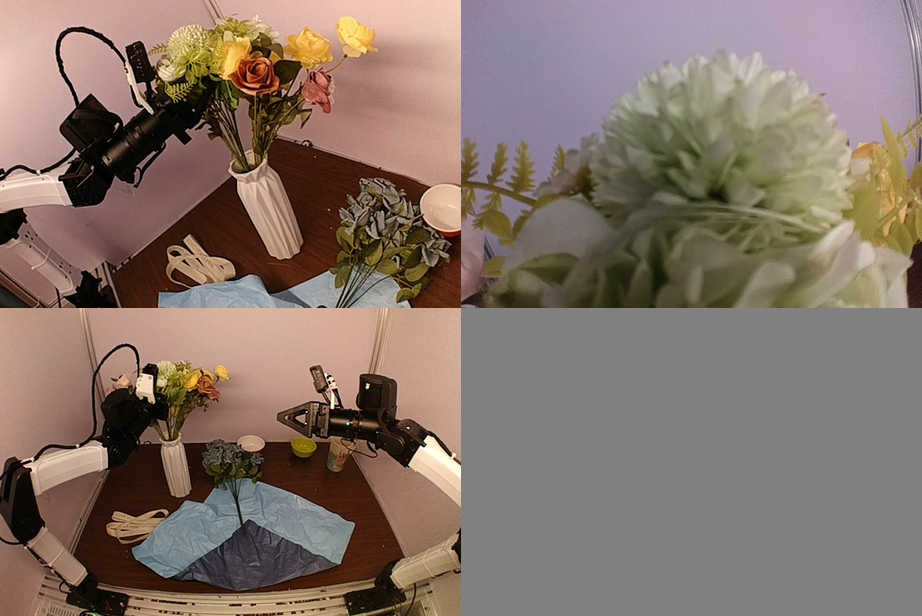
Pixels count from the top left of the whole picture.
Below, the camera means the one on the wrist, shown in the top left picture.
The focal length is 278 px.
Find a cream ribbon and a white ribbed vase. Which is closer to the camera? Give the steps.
Cream ribbon: at (199, 263), depth ≈ 65.6 cm
White ribbed vase: at (268, 204), depth ≈ 46.9 cm
Comparison: 46.9 < 65.6
Closer: white ribbed vase
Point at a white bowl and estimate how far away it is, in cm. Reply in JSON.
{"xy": [444, 208], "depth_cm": 40.2}
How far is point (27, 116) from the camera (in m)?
0.621
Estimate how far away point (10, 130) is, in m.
0.607
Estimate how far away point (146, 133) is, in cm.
37.3
